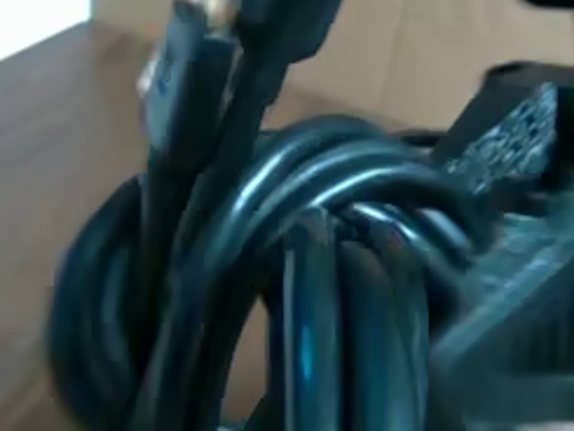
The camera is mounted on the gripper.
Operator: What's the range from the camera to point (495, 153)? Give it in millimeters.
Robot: 165 millimeters
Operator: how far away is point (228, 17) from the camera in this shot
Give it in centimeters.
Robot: 11.0 centimeters
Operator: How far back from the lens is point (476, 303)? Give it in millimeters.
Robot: 127 millimeters
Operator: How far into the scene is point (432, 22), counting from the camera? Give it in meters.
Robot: 0.845 meters
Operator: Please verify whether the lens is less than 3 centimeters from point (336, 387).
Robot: No
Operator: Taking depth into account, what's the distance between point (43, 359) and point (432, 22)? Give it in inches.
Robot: 21.4 inches
